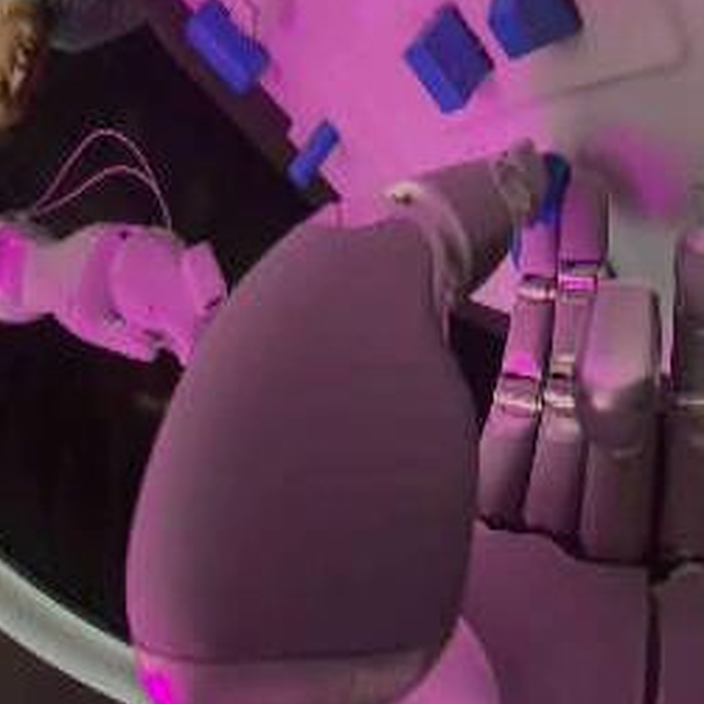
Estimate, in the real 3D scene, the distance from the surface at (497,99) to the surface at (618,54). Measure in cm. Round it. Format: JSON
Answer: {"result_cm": 5}
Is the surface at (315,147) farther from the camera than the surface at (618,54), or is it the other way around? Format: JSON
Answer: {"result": "surface at (315,147)"}
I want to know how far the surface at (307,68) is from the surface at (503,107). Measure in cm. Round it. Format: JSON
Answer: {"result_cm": 15}
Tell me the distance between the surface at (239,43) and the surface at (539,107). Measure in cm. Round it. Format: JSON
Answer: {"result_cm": 22}
